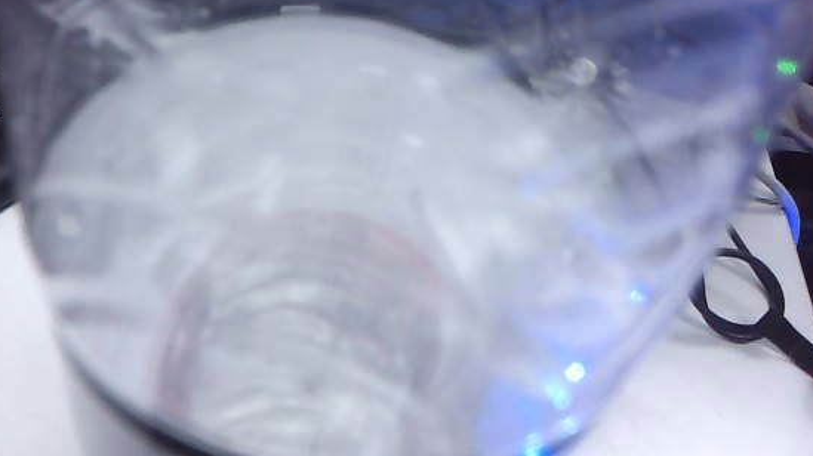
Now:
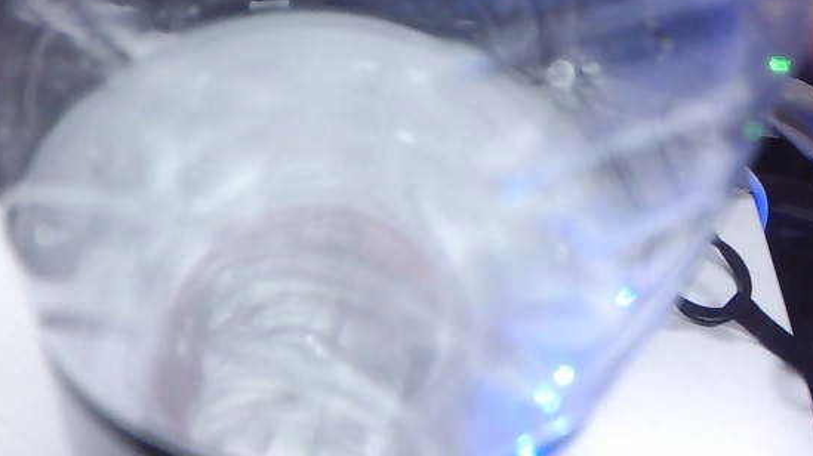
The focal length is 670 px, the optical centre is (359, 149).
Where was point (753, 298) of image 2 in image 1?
[785, 316]
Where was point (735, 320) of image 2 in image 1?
[767, 338]
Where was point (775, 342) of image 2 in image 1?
[808, 362]
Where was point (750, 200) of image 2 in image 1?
[782, 217]
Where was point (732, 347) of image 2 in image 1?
[763, 365]
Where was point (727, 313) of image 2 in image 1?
[759, 330]
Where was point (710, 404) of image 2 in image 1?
[740, 422]
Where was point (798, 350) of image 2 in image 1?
out of view
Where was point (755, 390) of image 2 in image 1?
[786, 409]
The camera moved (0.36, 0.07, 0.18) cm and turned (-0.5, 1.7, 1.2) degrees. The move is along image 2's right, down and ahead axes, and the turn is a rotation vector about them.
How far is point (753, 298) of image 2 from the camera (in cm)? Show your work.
Match in image 1: (785, 316)
Lens distortion: small
Without the rotation = (785, 316) rotated by (0.5, -1.7, -1.2) degrees = (760, 298)
Shift in x = 760 - 753 = 7 px, too small to triangulate
Depth ≈ 24.9 cm
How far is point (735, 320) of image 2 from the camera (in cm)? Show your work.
Match in image 1: (767, 338)
Lens distortion: small
Without the rotation = (767, 338) rotated by (0.5, -1.7, -1.2) degrees = (743, 320)
Shift in x = 743 - 735 = 8 px, too small to triangulate
Depth ≈ 23.9 cm
